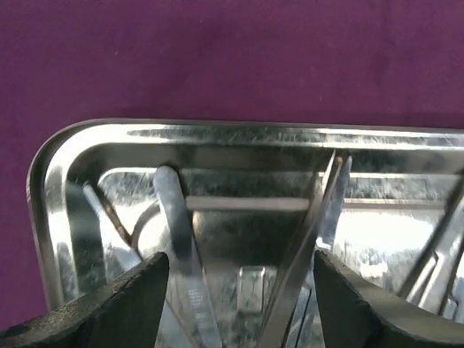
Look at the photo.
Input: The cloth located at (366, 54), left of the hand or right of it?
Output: I'm going with right.
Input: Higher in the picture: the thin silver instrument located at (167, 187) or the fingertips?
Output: In the picture, the thin silver instrument located at (167, 187) appears higher than the fingertips.
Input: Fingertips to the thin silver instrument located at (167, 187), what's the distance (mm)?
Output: I'd put it at 44 millimeters.
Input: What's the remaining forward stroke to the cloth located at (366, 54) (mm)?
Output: About 55 millimeters.
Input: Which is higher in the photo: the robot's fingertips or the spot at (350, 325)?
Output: In the photo, the robot's fingertips appear higher than the spot at (350, 325).
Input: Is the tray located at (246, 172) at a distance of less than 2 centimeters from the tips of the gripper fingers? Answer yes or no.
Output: no
